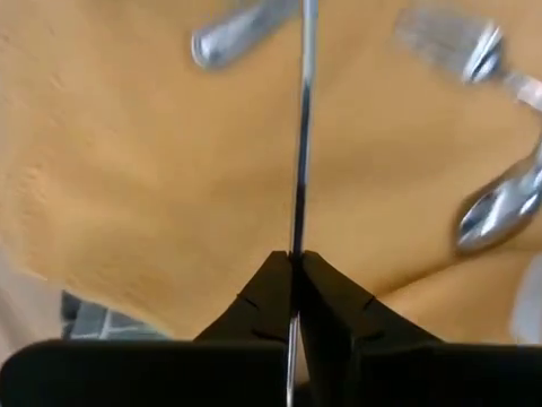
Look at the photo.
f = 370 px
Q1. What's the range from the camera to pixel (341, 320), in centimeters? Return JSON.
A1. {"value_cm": 6.6}

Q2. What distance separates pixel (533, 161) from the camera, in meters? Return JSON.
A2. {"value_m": 0.213}

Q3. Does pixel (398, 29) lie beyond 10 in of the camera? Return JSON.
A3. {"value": false}

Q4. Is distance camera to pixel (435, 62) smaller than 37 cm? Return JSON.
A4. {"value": true}

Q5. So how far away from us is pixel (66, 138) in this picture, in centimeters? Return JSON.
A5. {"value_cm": 18.7}

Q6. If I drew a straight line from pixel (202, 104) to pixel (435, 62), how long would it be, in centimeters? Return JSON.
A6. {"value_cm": 11.9}

